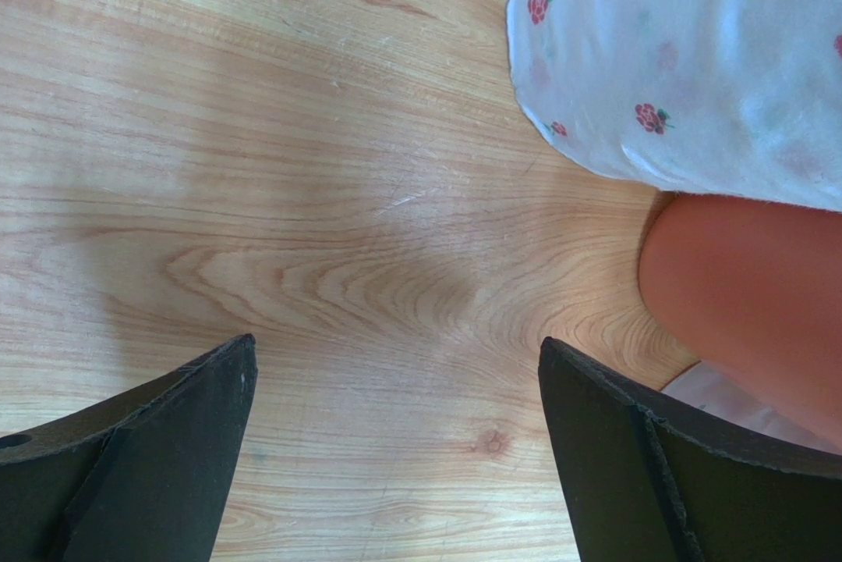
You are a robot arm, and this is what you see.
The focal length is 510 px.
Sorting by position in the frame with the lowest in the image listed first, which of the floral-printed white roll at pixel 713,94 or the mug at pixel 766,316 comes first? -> the mug
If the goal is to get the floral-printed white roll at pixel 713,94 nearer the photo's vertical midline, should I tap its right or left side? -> right
